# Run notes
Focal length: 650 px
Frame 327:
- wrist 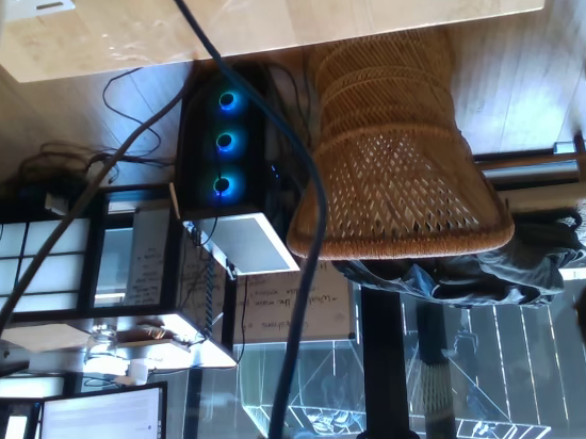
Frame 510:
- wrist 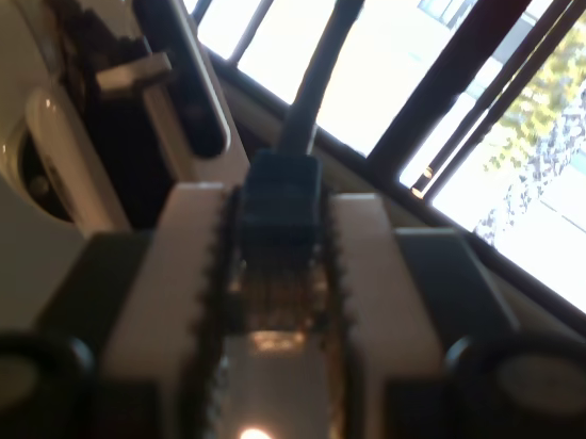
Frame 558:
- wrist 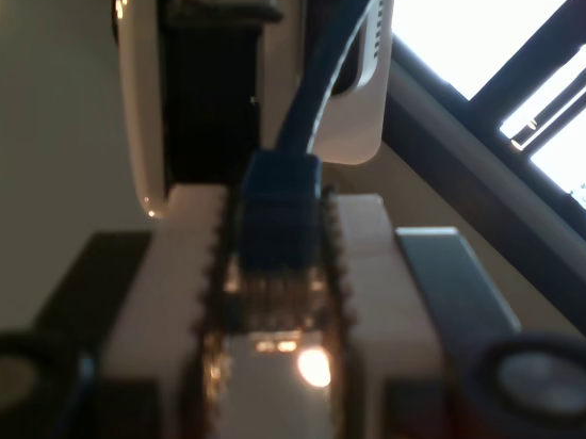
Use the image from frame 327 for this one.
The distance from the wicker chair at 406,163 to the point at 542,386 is 1.94 m.
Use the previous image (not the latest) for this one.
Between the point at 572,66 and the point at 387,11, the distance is 0.88 m.
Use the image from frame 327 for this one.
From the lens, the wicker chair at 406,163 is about 1.50 m away.
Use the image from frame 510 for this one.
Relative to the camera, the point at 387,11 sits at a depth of 3.14 m.
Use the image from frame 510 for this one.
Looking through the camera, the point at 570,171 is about 3.18 m away.
